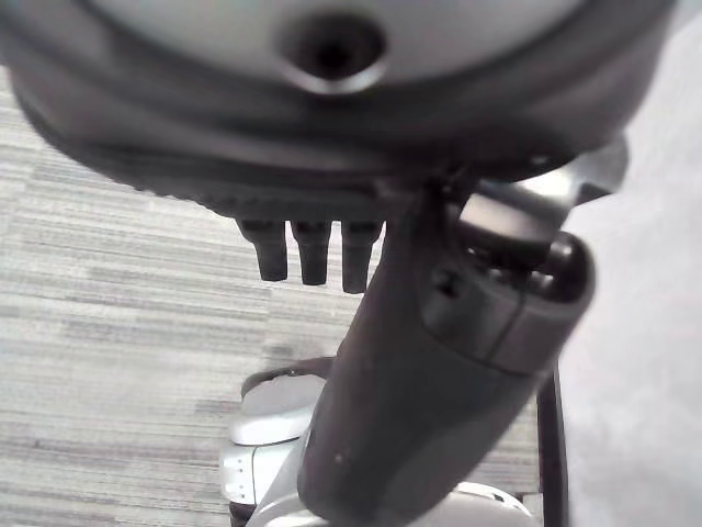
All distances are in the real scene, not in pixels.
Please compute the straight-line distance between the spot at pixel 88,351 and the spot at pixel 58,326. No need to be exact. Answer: The distance of the spot at pixel 88,351 from the spot at pixel 58,326 is about 7 cm.
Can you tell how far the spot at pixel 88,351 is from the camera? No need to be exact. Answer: The camera is separated from the spot at pixel 88,351 by 59 cm.
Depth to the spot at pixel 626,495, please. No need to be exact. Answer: Seen from the camera, the spot at pixel 626,495 lies at a depth of 49 cm.
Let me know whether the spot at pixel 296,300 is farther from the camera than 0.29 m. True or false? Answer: true
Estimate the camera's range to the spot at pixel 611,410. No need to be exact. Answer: From the viewpoint of this photo, the spot at pixel 611,410 is 54 cm away.
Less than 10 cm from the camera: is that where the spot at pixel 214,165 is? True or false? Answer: true
